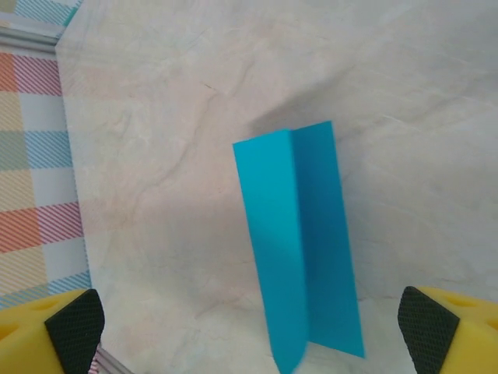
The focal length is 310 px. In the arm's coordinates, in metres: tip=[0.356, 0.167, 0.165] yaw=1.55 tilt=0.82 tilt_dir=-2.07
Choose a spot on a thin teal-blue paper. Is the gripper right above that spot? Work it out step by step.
Thin teal-blue paper: pixel (289, 177)
Where the gripper would land: (408, 218)
Gap right in the image ≈ -0.074 m
Gap up in the image ≈ 0.026 m
Image right, in the arm's axes = (cos(yaw), sin(yaw)) = (cos(1.55), sin(1.55)) = (0.021, 1.000)
Image up, in the arm's axes = (-sin(yaw), cos(yaw)) = (-1.000, 0.021)
Move = gap right × image right + gap up × image up = -0.074 × (0.021, 1.000) + 0.026 × (-1.000, 0.021) = (-0.028, -0.073) m
New position = tip + move = (0.356, 0.167) + (-0.028, -0.073) = (0.328, 0.094) m
Distance to move = √((-0.028)² + (-0.073)²) = 0.078 m
Lined up (within 0.02 m)? 0.078 ≥ 0.02, so no
